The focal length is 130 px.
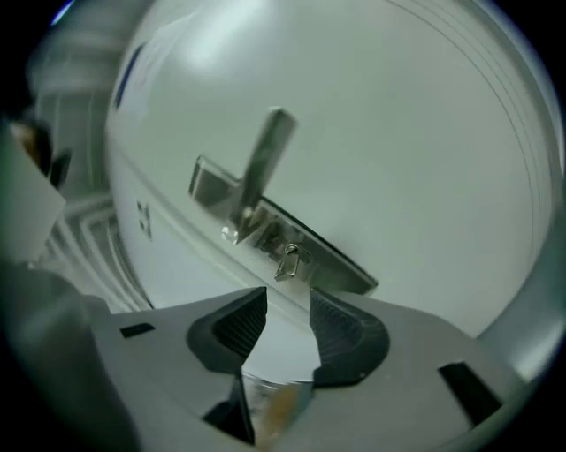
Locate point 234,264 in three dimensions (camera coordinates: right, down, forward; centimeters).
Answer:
(-10.3, 8.6, 26.8)

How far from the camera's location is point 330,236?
0.169 meters

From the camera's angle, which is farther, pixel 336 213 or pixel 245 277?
pixel 245 277

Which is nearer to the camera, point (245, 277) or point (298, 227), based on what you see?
point (298, 227)

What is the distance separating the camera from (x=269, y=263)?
19.5 cm

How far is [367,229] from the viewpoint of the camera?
15.4 centimetres

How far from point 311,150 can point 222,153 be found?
0.395 ft

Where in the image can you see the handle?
(261, 168)

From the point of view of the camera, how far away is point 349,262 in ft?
0.560

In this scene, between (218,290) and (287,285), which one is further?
(218,290)

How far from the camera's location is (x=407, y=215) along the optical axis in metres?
0.132

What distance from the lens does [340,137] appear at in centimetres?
12.9

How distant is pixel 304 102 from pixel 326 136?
0.159 feet

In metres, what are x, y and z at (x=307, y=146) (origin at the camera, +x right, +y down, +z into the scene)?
(0.028, -0.090, 0.144)

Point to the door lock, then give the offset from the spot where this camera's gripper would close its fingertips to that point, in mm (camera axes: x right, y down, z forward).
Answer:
[332, 264], offset (74, 2, 65)

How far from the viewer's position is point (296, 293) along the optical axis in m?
0.201

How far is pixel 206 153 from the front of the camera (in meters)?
0.170

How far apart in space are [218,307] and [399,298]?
0.243 meters

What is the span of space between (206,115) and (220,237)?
19.4 centimetres
